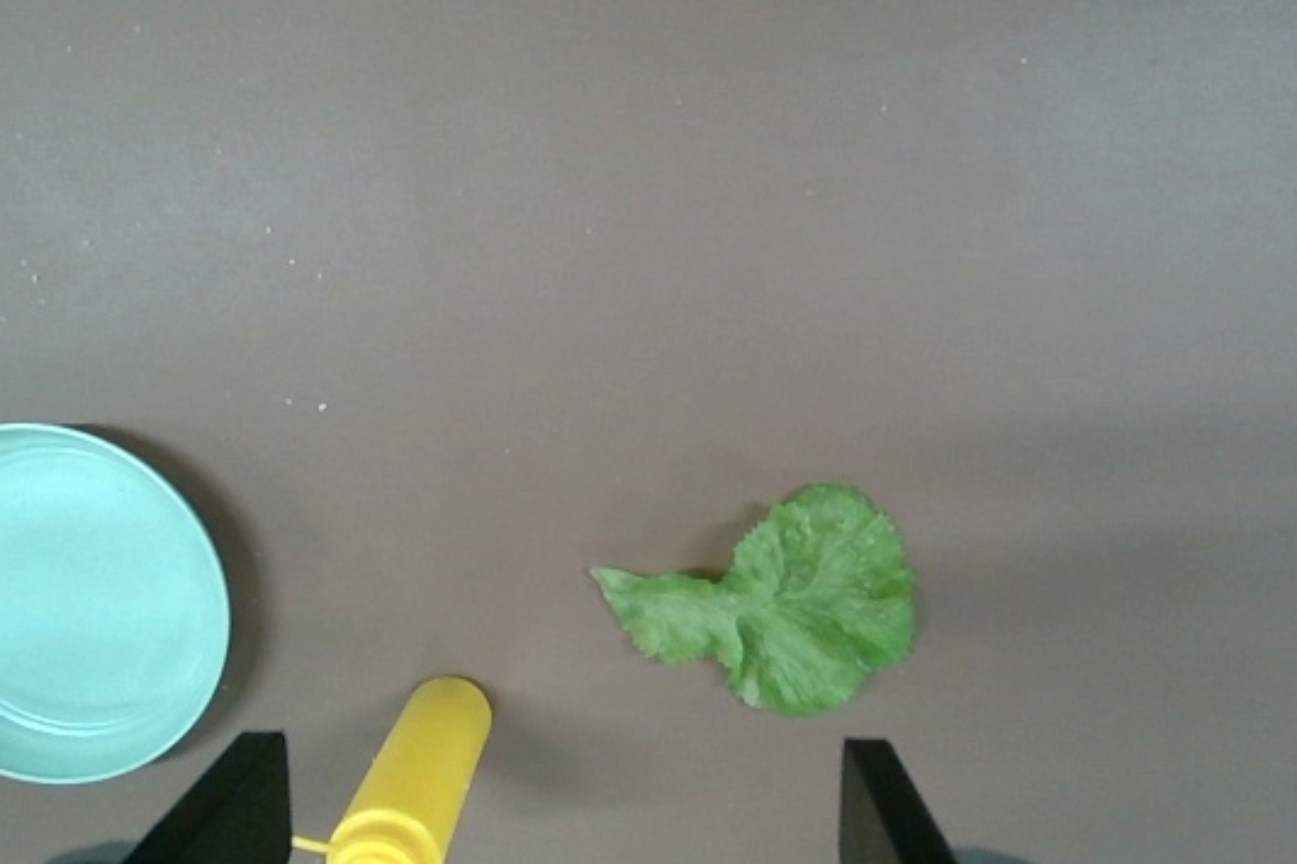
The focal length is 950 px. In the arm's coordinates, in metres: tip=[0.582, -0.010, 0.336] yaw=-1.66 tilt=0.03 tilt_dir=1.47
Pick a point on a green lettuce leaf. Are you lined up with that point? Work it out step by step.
Green lettuce leaf: at (811, 614)
Going straight down, the gripper lands at: (629, 455)
Gap right in the image ≈ 0.096 m
Gap up in the image ≈ -0.086 m
Image right, in the arm's axes = (cos(yaw), sin(yaw)) = (cos(-1.66), sin(-1.66)) = (-0.089, -0.996)
Image up, in the arm's axes = (-sin(yaw), cos(yaw)) = (0.996, -0.089)
Move = gap right × image right + gap up × image up = 0.096 × (-0.089, -0.996) + (-0.086) × (0.996, -0.089) = (-0.094, -0.088) m
Target = tip + move = (0.582, -0.010) + (-0.094, -0.088) = (0.488, -0.098) m
Distance to move = √((-0.094)² + (-0.088)²) = 0.129 m
Lined up (within 0.02 m)? 0.129 ≥ 0.02, so no
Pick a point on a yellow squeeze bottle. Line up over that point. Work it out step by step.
Yellow squeeze bottle: at (390, 840)
Going straight down, the gripper lands at: (629, 455)
Gap right in the image ≈ -0.094 m
Gap up in the image ≈ -0.135 m
Image right, in the arm's axes = (cos(yaw), sin(yaw)) = (cos(-1.66), sin(-1.66)) = (-0.089, -0.996)
Image up, in the arm's axes = (-sin(yaw), cos(yaw)) = (0.996, -0.089)
Move = gap right × image right + gap up × image up = -0.094 × (-0.089, -0.996) + (-0.135) × (0.996, -0.089) = (-0.126, 0.106) m
Target = tip + move = (0.582, -0.010) + (-0.126, 0.106) = (0.456, 0.096) m
Distance to move = √((-0.126)² + 0.106²) = 0.165 m
Lined up to begin with (within 0.02 m)? 0.165 ≥ 0.02, so no
